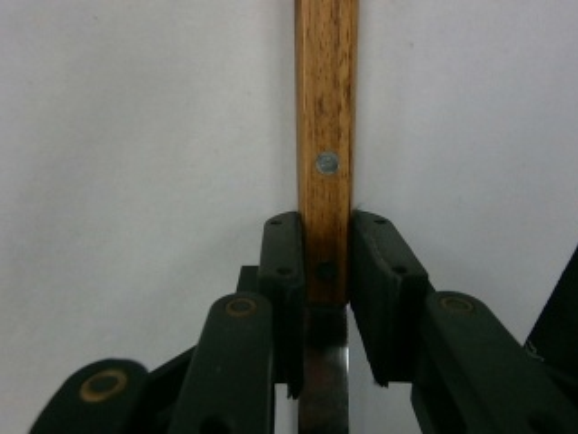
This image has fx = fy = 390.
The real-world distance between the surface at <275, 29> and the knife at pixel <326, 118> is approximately four centimetres.
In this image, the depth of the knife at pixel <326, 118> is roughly eight centimetres.
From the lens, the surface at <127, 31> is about eleven centimetres away.
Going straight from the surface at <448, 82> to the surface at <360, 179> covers four centimetres.
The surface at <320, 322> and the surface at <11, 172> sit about nine centimetres from each other.
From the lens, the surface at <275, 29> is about eleven centimetres away.
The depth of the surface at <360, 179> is eleven centimetres.
